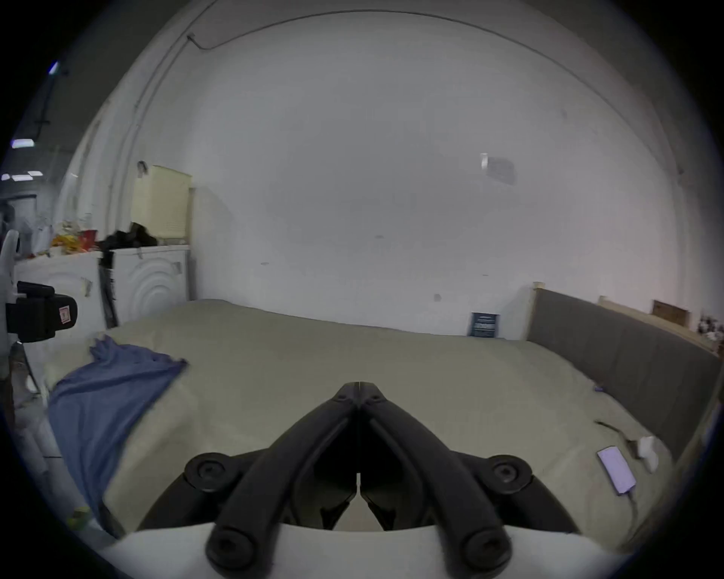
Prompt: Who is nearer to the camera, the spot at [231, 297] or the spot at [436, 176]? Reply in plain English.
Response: The spot at [436, 176] is in front.

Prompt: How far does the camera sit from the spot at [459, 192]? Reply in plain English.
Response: It's about 100.1 centimetres away.

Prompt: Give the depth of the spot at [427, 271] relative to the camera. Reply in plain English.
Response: 108.2 centimetres, roughly.

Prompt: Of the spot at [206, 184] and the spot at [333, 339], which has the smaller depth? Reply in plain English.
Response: The spot at [333, 339] is the nearer one.

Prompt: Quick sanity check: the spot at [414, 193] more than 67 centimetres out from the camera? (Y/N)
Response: Y.

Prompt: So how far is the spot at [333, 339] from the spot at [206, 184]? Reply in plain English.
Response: They're about 138.3 centimetres apart.

